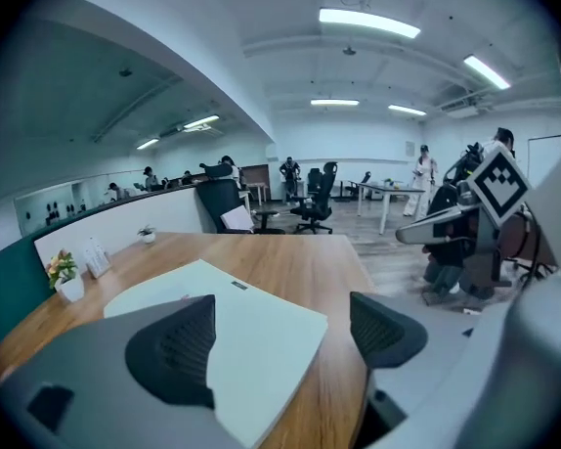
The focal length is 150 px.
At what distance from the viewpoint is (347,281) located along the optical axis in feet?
1.041

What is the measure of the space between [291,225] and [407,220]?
99.76 inches

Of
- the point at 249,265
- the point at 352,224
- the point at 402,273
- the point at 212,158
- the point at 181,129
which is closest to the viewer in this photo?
the point at 249,265

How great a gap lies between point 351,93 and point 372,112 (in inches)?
46.85

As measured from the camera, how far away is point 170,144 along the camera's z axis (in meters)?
4.707

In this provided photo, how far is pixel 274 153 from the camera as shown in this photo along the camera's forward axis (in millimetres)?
4746

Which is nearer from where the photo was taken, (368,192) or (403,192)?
(403,192)

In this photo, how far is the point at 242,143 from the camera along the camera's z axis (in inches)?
190.79

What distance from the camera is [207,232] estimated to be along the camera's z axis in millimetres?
1241

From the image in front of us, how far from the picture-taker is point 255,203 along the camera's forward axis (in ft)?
17.073

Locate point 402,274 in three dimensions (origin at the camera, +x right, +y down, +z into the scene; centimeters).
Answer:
(129.3, 53.5, 125.4)

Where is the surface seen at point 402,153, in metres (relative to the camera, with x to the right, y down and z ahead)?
(4.072, -2.408, 3.793)

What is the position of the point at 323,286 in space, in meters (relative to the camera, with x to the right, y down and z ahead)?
(0.096, 0.140, 0.311)

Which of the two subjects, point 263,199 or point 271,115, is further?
point 263,199

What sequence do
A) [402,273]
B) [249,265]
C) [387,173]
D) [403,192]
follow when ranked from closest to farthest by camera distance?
[249,265], [402,273], [403,192], [387,173]

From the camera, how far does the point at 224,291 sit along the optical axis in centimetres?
22.6

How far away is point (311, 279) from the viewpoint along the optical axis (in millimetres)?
337

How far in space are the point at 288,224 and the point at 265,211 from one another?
155.1cm

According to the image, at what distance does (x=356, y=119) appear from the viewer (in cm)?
380.0

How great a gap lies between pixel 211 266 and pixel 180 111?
5330mm

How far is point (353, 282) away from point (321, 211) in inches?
70.53

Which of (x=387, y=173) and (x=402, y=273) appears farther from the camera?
(x=387, y=173)

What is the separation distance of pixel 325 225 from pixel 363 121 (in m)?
3.888
